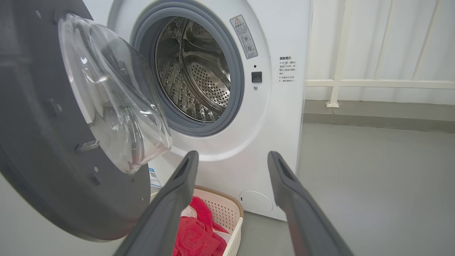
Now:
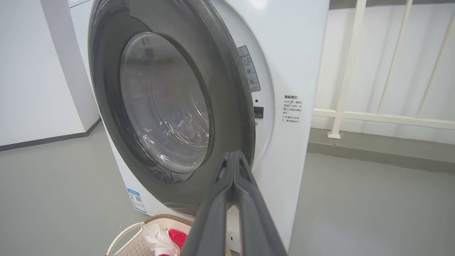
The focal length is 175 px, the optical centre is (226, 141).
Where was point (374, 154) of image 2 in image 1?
[372, 119]
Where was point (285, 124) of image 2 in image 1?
[282, 84]
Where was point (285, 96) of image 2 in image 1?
[280, 58]
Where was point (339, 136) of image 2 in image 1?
[337, 105]
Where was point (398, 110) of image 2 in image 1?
[395, 74]
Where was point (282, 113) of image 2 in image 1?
[279, 74]
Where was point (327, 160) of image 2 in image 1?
[327, 129]
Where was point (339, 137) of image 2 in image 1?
[337, 106]
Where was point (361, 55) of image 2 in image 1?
[356, 21]
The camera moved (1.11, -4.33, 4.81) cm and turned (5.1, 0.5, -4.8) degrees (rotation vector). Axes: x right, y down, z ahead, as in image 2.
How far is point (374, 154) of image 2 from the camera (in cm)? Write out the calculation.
Match in image 1: (372, 119)
Lens distortion: too large to triangulate
Estimated depth ≈ 97.2 cm
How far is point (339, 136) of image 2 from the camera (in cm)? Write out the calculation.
Match in image 1: (337, 105)
Lens distortion: small
Without the rotation = (337, 105) rotated by (-5.1, -0.5, 4.8) degrees = (336, 130)
Shift in y = 130 − 136 = -6 px, too small to triangulate
Estimated depth ≈ 112.9 cm
